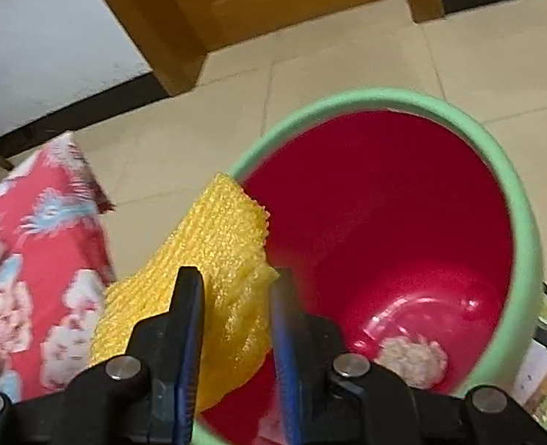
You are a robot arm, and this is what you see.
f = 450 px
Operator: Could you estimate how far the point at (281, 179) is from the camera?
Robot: 0.35 m from the camera.
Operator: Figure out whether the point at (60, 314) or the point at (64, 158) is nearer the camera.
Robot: the point at (60, 314)
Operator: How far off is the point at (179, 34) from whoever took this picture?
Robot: Roughly 1.48 m.
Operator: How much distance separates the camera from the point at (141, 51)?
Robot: About 1.41 m from the camera.
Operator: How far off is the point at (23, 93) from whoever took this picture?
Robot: It's about 1.61 m away.
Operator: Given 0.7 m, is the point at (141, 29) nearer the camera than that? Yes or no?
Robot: No
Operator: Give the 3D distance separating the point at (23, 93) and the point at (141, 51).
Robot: Around 0.63 m, point to point.
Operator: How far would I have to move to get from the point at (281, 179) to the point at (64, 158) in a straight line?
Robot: Looks like 0.25 m.
